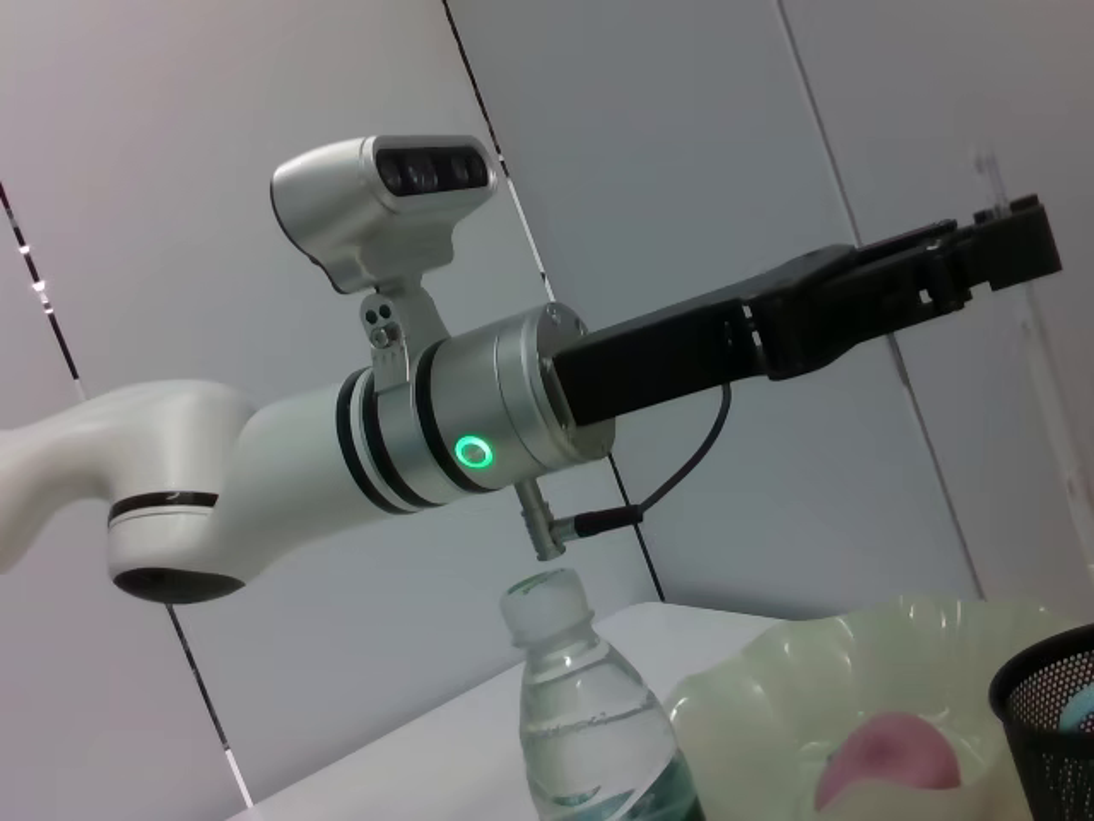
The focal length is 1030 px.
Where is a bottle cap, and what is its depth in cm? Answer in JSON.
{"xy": [544, 606], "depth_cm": 38.2}
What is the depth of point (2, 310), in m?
0.788
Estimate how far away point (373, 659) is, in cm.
88.6
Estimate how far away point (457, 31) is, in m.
0.954
